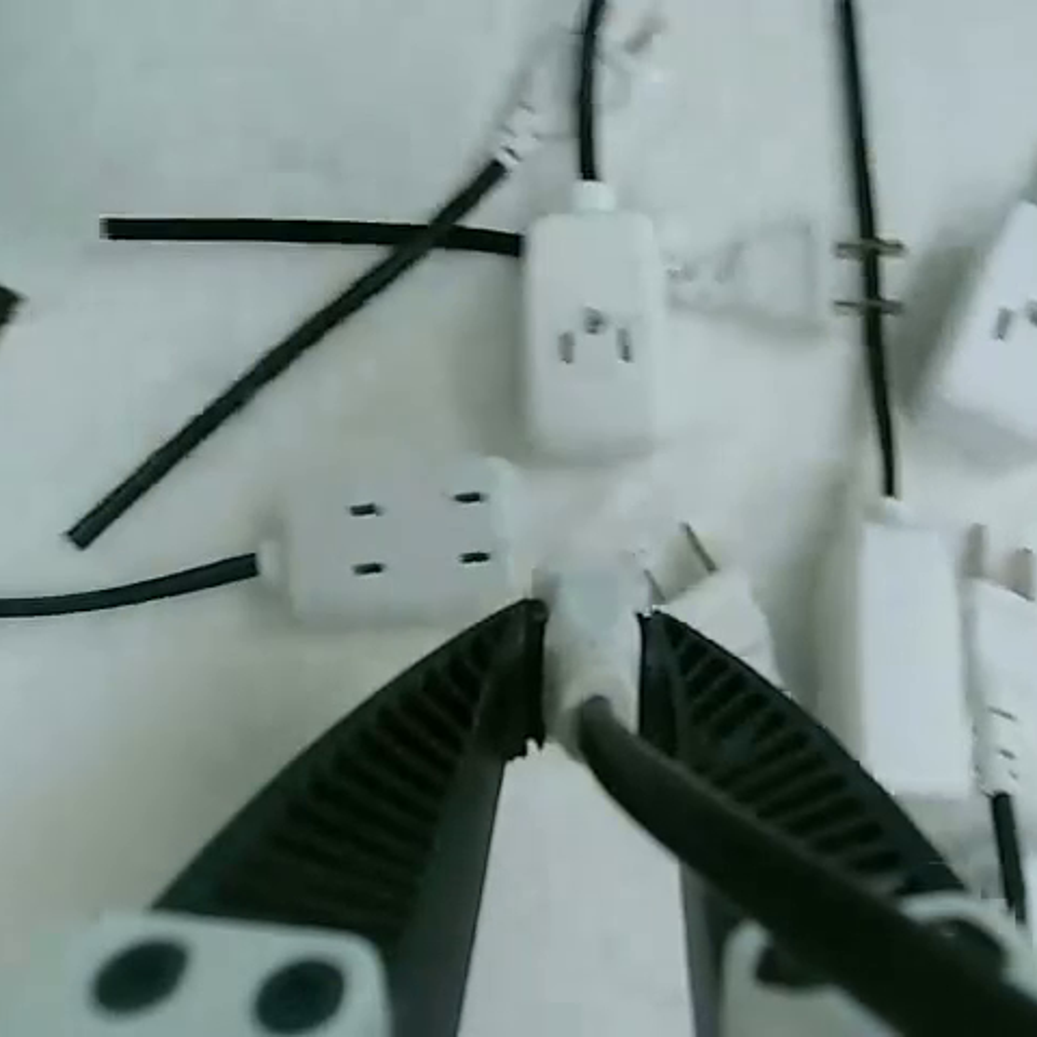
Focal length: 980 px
I'd like to know the width of the single white socket. Roughly is fine.
3 centimeters
I'm curious how long the single white socket is. Roughly is fine.
6 centimeters
Work out which of the small white two-prong plug and the desk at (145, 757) is closer to the camera.
The small white two-prong plug
